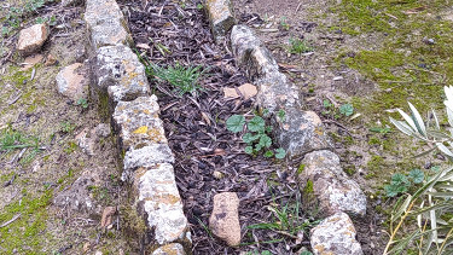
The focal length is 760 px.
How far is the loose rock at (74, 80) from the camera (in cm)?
354.7
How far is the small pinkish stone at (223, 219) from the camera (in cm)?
271.3
